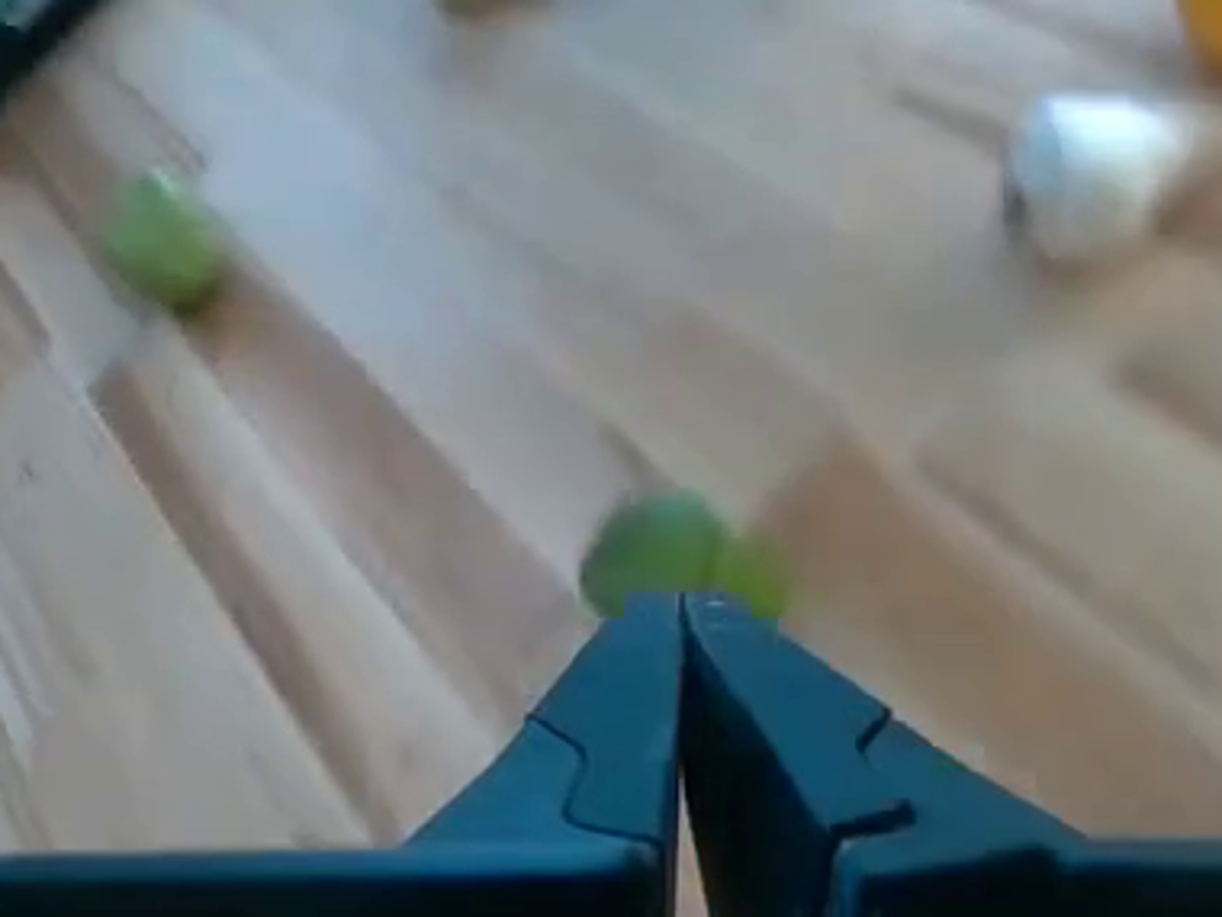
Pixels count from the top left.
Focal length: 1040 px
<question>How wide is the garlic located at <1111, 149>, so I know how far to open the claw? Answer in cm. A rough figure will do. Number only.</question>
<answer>4</answer>
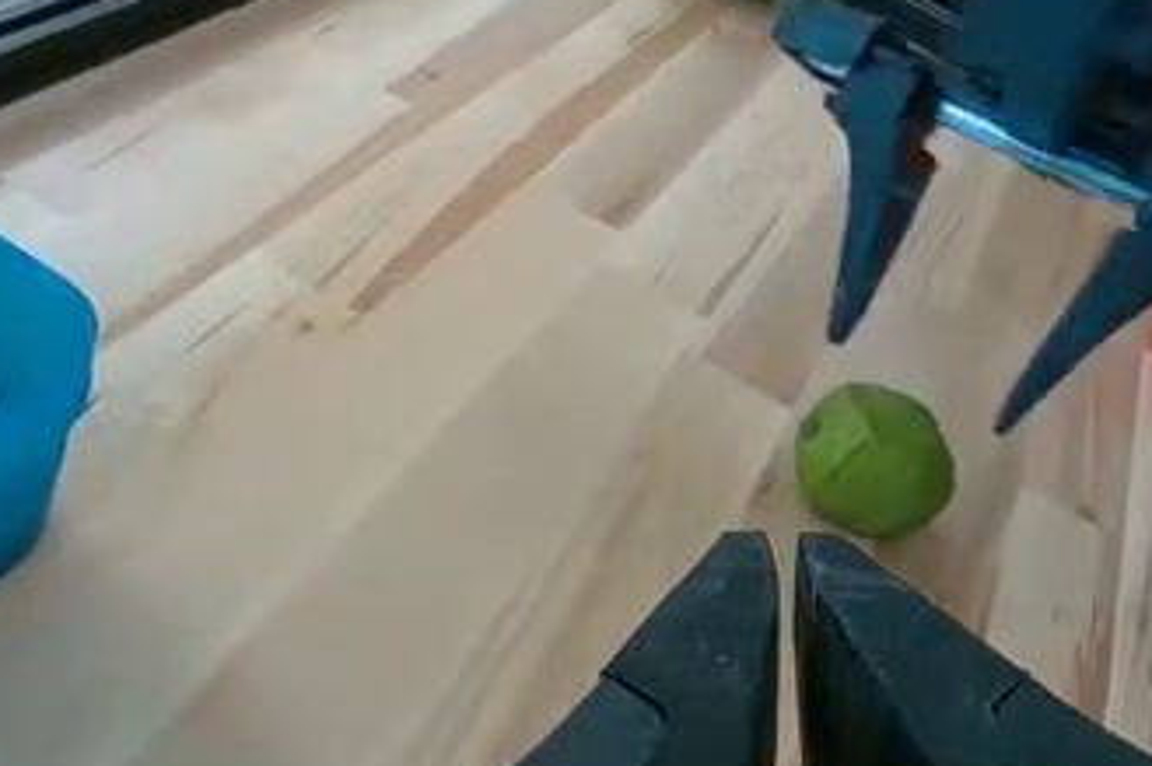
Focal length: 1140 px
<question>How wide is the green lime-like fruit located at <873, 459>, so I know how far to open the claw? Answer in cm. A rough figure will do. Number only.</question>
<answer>5</answer>
